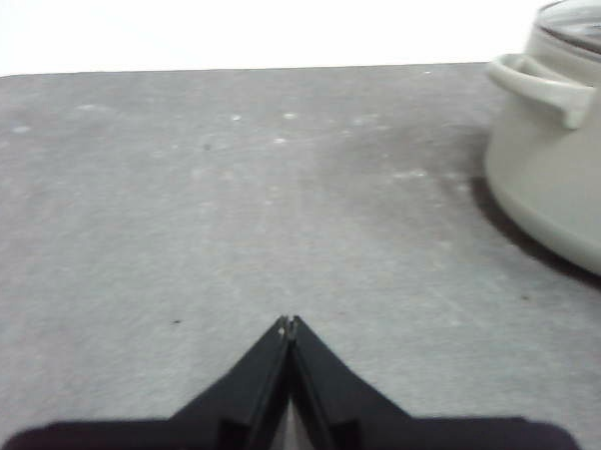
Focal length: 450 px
- sideways move to the pot handle seen at (515, 72): 13.3 cm to the right
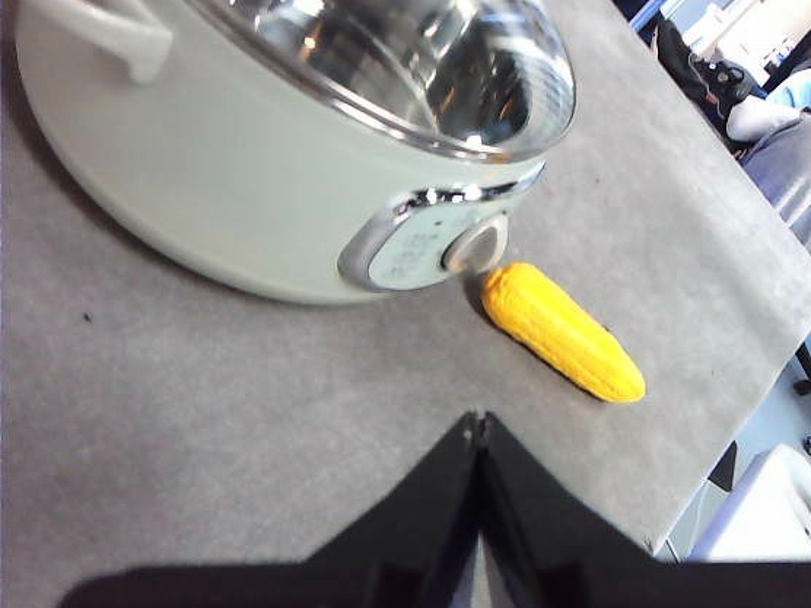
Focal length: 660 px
- sideways move to the pot handle seen at (140, 44): 11.2 cm to the left
